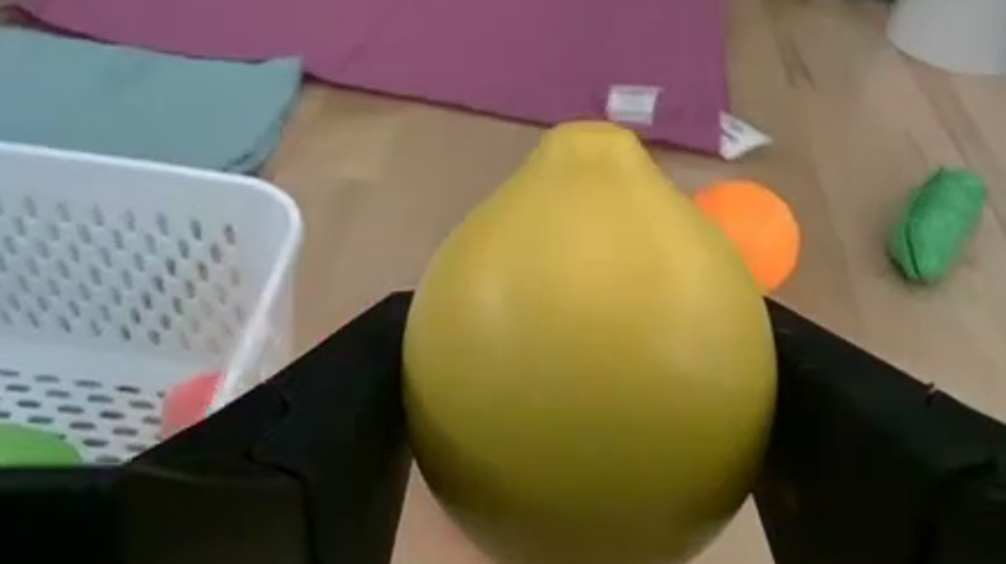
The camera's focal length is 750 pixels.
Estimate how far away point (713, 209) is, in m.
0.312
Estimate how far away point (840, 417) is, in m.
0.075
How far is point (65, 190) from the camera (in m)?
0.236
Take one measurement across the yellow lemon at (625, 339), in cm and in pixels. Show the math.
True size: about 4.0 cm
Edges: (452, 512), (727, 238)
Size in pixels = sqrt((727 - 452)^2 + (512 - 238)^2) = 388 px
